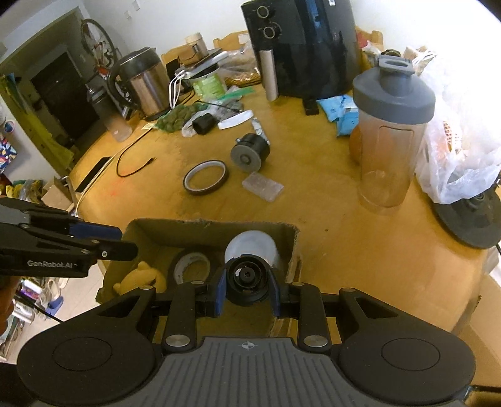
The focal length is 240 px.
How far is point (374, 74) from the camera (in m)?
0.173
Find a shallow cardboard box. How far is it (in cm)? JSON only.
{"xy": [207, 225], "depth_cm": 26.8}
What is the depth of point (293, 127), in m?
0.462
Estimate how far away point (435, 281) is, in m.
0.209
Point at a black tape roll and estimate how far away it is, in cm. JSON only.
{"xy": [191, 266], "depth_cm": 31.8}
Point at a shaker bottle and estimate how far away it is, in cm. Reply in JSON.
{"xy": [391, 131], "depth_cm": 18.5}
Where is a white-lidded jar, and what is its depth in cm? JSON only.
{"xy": [252, 246], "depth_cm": 23.8}
